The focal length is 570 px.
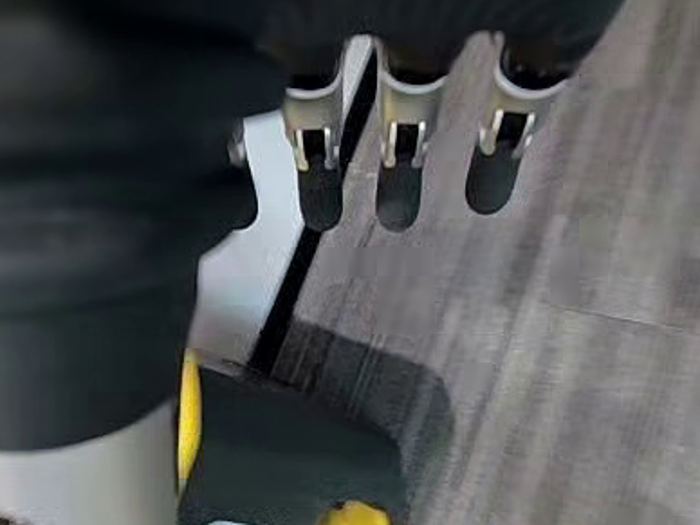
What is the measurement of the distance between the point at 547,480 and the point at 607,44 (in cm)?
54.8

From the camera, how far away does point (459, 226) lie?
2.633 ft

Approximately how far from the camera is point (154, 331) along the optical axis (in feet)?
0.197

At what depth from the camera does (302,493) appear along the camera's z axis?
548 mm

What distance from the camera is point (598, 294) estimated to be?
685mm

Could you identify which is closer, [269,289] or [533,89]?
[533,89]

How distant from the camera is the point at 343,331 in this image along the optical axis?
32.73 inches

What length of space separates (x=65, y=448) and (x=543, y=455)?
26.32 inches

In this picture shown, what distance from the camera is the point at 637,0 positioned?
0.799 meters

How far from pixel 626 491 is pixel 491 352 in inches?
8.08

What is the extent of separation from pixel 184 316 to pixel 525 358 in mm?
676

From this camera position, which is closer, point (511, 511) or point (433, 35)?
point (433, 35)

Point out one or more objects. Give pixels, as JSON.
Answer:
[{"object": "can", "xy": [266, 486]}]

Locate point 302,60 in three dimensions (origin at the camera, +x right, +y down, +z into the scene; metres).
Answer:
(-0.011, -0.043, 0.128)

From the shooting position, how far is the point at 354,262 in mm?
868

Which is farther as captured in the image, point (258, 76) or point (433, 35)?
point (433, 35)

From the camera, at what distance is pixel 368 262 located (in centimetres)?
85.4

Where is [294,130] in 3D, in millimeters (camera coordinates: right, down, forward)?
(-15, -35, 159)
